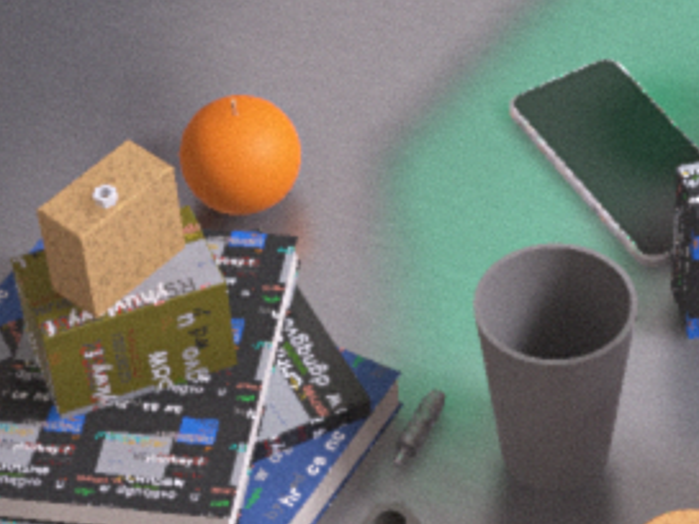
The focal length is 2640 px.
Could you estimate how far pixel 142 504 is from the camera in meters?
1.264

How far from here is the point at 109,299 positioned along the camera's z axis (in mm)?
1264

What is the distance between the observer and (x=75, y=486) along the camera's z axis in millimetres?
1274

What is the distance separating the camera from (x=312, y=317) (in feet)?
4.483

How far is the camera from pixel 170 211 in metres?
1.269

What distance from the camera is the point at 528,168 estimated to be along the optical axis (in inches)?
58.52

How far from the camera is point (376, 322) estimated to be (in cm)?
141.3

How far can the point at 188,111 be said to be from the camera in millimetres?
1533

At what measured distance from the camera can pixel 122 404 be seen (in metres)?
1.308
